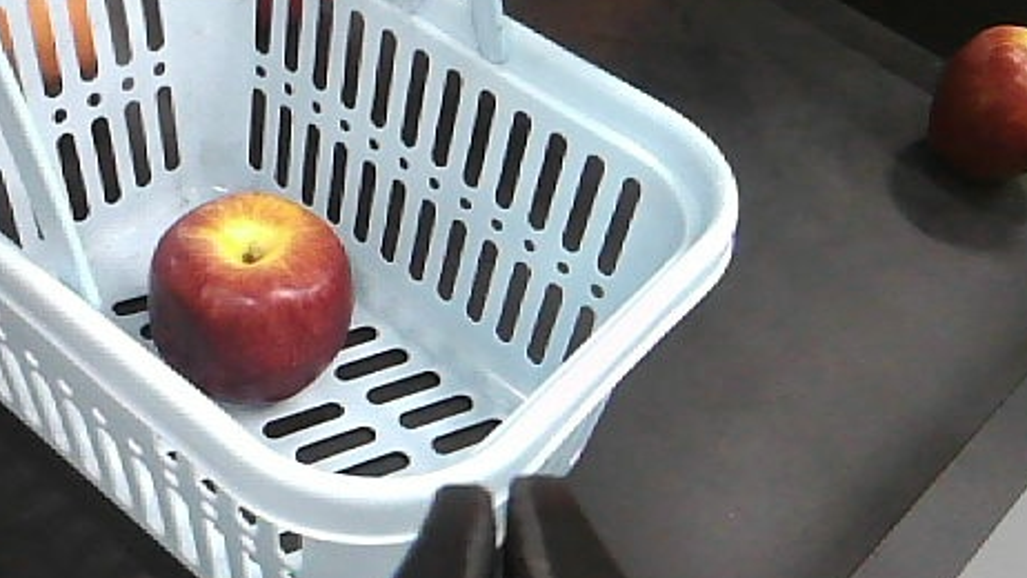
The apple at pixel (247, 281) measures seven centimetres across.
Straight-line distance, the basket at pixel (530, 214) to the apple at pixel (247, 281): eleven centimetres.
